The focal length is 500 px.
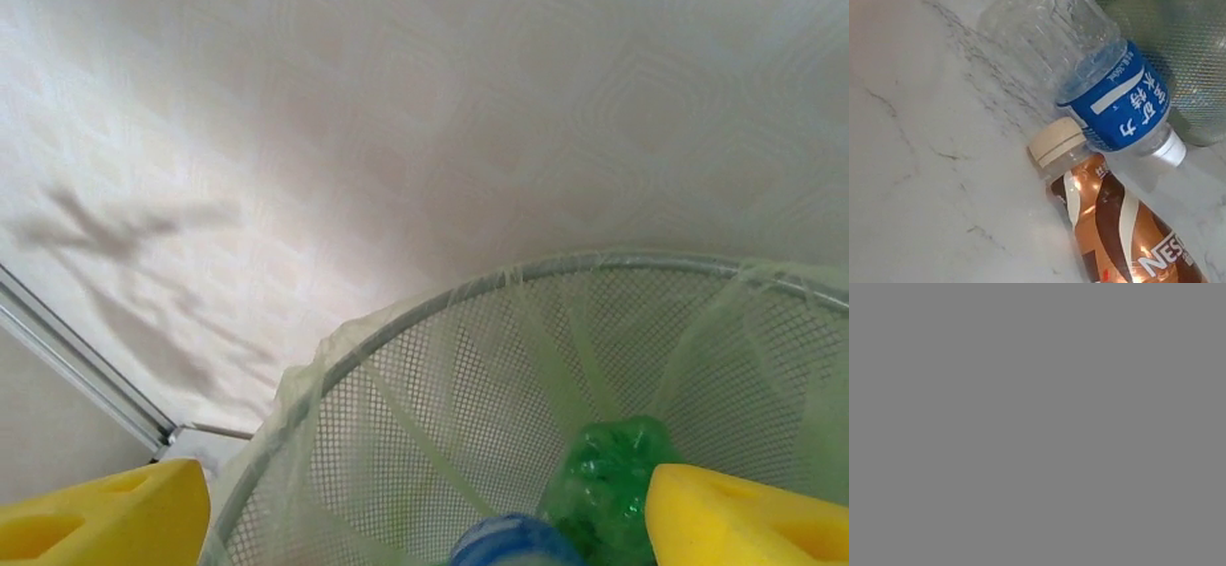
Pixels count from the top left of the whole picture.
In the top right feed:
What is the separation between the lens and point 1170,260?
0.262 metres

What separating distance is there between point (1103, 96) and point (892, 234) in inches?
5.62

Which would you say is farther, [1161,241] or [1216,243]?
[1216,243]

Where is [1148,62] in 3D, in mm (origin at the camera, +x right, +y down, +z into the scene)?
(72, -50, 317)

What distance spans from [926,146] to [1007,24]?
85 millimetres

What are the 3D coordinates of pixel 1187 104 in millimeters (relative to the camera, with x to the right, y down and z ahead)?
(111, -27, 361)

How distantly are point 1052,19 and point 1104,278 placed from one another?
0.147 m

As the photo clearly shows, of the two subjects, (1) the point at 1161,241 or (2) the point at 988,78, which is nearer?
(1) the point at 1161,241

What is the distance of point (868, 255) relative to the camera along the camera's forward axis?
215mm

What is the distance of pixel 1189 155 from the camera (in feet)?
1.447

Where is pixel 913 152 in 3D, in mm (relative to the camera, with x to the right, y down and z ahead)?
(-61, 6, 249)

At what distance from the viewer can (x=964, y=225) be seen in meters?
0.253

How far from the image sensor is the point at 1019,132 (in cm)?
30.4

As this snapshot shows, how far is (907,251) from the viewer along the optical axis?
227 millimetres

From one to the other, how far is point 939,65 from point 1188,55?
165 millimetres

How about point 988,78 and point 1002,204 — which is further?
point 988,78

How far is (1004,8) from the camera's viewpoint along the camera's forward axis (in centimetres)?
28.3

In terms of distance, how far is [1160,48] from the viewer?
34.1 cm

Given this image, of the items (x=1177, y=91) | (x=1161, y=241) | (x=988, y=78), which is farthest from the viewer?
(x=1177, y=91)

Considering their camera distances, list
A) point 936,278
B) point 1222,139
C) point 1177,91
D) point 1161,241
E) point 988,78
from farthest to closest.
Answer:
point 1222,139, point 1177,91, point 988,78, point 1161,241, point 936,278

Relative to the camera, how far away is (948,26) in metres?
0.297

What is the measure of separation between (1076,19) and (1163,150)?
0.106 m

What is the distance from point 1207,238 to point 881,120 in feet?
0.951
